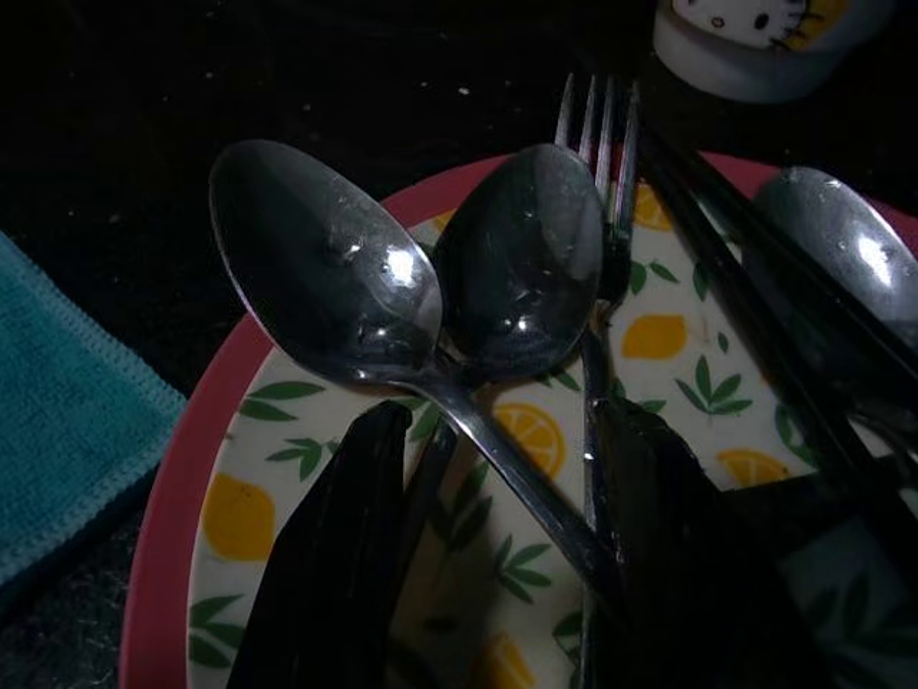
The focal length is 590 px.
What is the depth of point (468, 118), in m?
0.208
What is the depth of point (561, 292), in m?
0.128
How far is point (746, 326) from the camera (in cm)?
13.7
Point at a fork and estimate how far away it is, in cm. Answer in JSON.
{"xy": [594, 147], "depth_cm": 16.3}
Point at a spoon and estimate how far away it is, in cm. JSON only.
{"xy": [330, 273], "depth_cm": 12.2}
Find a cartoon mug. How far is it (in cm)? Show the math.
Location: (756, 50)
Edges: (656, 50), (846, 50)
Apparent size = 846 − 656 = 190 px
Physical size ≈ 6.6 cm
Distance from the camera = focal length × physical size / apparent size = 590 × 6.6 / 190 = 20.5 cm
